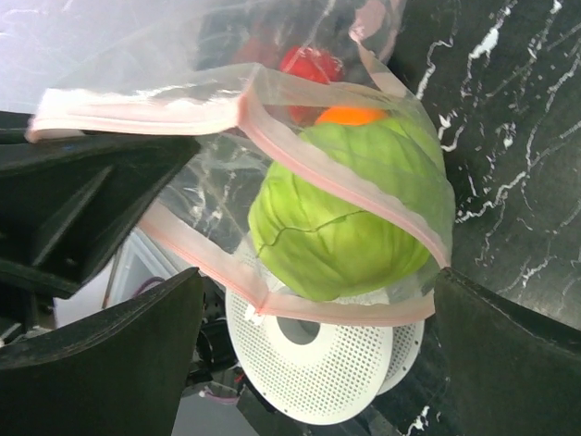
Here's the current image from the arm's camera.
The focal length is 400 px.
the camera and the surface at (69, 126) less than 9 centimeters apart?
Nope.
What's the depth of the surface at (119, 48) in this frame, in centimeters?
55.1 centimeters.
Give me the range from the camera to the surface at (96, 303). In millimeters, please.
Close to 768 millimeters.
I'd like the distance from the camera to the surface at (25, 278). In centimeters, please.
15.8 centimeters or so.
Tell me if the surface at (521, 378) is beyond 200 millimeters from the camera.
Nope.
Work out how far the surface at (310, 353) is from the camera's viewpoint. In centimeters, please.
Approximately 36.6 centimeters.
